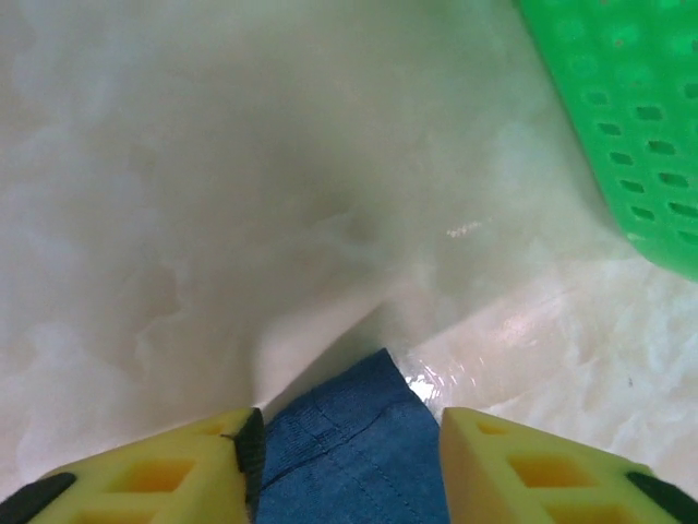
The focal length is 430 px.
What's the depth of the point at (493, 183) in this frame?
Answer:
107 mm
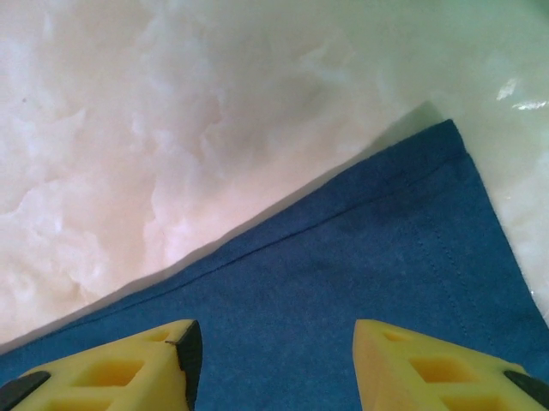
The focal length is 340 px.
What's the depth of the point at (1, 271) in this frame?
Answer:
160 mm
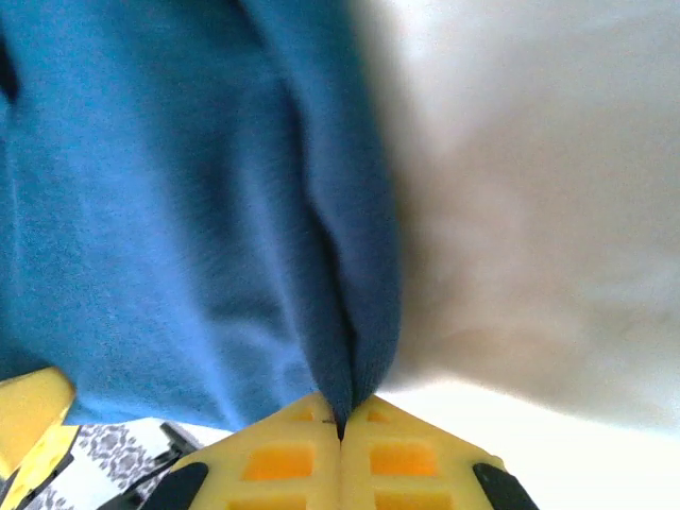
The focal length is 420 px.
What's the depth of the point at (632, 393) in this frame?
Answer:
65 mm
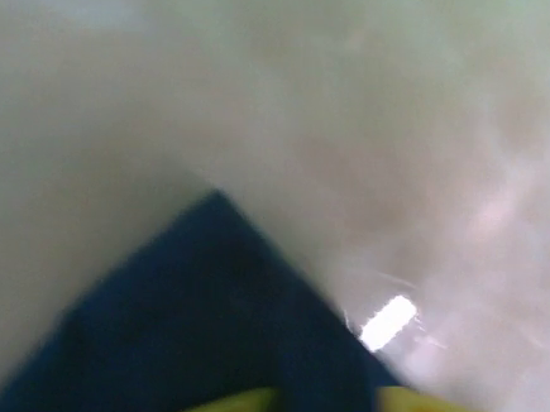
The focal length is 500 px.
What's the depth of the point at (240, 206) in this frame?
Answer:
84 mm
